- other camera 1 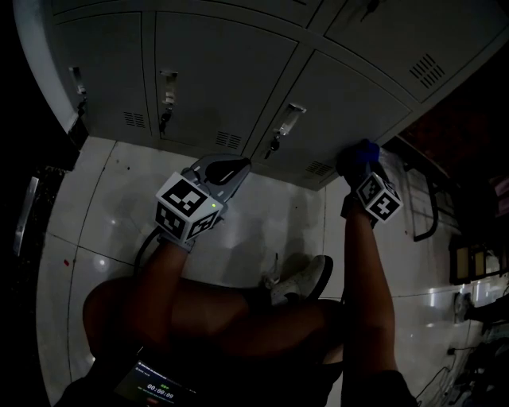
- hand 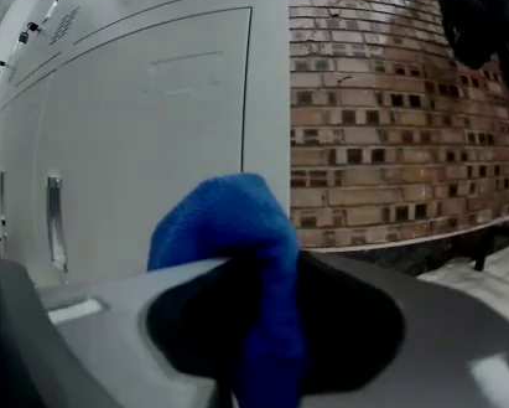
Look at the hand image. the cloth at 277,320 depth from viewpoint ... 11 centimetres
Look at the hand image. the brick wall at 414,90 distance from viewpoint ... 41 centimetres
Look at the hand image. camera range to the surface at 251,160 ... 12 centimetres
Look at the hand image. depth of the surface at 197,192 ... 10 centimetres
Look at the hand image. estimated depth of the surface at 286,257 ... 10 centimetres
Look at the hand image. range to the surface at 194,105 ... 12 centimetres
